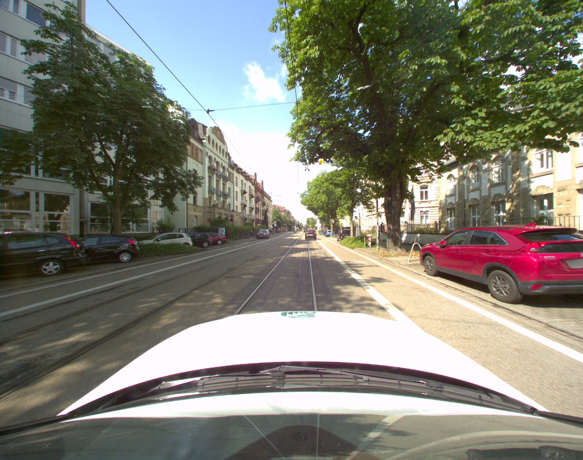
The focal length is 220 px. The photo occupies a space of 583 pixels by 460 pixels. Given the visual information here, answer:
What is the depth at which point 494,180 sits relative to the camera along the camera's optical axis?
17726mm

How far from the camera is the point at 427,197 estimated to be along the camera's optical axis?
38314 millimetres

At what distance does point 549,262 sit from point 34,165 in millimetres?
17143

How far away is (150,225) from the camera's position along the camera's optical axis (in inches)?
951

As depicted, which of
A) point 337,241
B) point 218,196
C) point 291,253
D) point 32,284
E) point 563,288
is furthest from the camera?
point 218,196

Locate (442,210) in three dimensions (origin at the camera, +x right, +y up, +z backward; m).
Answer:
(16.17, 2.02, -23.95)

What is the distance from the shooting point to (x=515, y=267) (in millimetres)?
4417

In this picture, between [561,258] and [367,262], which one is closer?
[561,258]

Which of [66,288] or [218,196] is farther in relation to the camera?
[218,196]

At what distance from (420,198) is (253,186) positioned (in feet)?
162

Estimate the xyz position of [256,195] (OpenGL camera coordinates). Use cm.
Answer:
(-1339, 1113, -7386)

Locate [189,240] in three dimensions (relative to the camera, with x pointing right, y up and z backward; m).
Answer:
(-8.77, -0.97, -18.00)

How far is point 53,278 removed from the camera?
737 centimetres

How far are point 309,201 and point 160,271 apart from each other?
38189mm

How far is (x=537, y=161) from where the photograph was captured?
1468 centimetres

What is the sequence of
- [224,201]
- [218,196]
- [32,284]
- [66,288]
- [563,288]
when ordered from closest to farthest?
1. [563,288]
2. [66,288]
3. [32,284]
4. [218,196]
5. [224,201]

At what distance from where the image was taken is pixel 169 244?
15295mm

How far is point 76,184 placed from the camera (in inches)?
633

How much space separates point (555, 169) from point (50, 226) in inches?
1419

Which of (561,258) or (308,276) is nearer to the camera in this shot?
(561,258)

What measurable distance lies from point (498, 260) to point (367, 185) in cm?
1948

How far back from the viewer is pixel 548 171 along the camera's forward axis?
13557mm

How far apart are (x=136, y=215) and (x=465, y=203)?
3035 centimetres
